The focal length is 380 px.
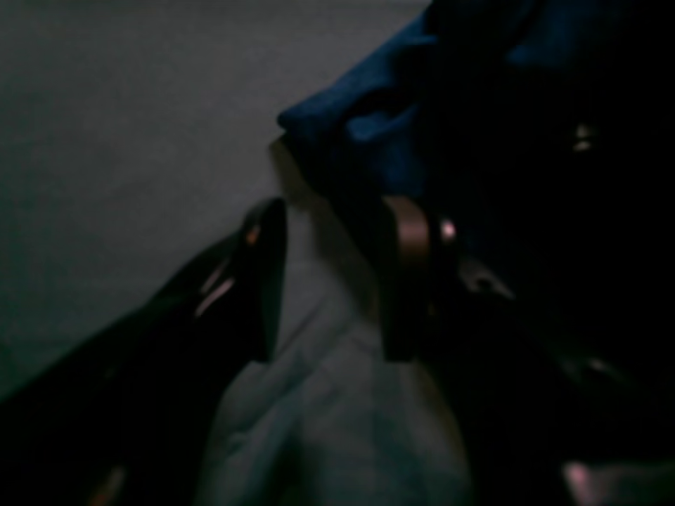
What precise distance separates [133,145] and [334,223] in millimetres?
90

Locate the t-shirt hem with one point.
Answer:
(364,126)

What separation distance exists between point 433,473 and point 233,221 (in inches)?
5.25

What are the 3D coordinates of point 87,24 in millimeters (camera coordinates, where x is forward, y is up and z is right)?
(168, 100, -109)

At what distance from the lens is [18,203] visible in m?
0.15

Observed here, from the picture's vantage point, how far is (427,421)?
15.9 cm

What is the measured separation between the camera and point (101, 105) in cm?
16.2

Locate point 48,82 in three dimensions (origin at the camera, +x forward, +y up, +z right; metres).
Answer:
(0.160, 0.071, -0.120)

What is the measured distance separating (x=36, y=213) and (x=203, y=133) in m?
0.07

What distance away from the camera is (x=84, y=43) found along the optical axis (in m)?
0.17

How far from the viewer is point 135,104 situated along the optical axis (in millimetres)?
165

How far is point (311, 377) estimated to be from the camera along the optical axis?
155mm

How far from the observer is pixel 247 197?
0.17m

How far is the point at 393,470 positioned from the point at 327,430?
1.25 inches

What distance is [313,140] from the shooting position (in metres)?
0.16
